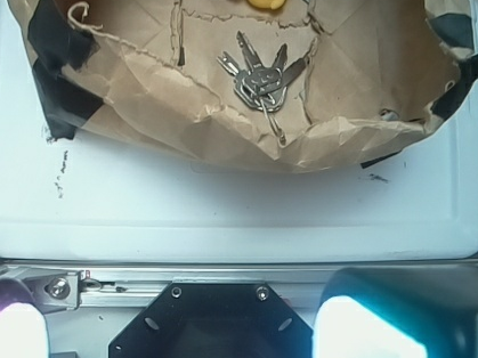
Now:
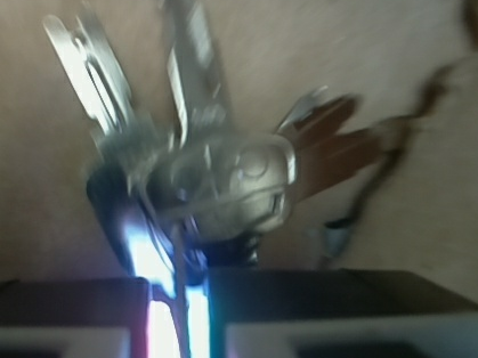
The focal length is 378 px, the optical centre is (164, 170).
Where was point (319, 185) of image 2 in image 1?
[291, 80]
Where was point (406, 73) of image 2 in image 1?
[303, 46]
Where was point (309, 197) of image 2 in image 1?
[290, 85]
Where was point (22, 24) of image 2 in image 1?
[205, 58]
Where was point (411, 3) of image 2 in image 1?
[298, 29]
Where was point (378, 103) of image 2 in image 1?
[299, 55]
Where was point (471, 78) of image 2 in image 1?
[323, 41]
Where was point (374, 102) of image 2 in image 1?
[298, 55]
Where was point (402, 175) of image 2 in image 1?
[314, 72]
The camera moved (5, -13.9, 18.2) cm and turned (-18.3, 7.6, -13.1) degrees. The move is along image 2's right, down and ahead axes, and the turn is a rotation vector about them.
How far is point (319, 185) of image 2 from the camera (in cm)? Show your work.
Match in image 1: (291, 80)
Lens distortion: small
Corrected for the turn = (291, 80) rotated by (18.3, -7.6, 13.1) degrees = (282, -25)
Shift in y = -25 − 185 = -210 px
Pixels from centre = -25 − 170 = -195 px
Depth = (focal length × move down − pixels from centre × move ahead) ÷ shift = (378 × (-13.9) − (-195) × 18.2) ÷ (-210) = (-5254.2 − (-3549)) ÷ (-210) = -1705.2 ÷ (-210) = 8.1 cm
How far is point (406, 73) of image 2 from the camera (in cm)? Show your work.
Match in image 1: (303, 46)
Lens distortion: too large to triangulate
Depth by eye ≈ 7.4 cm
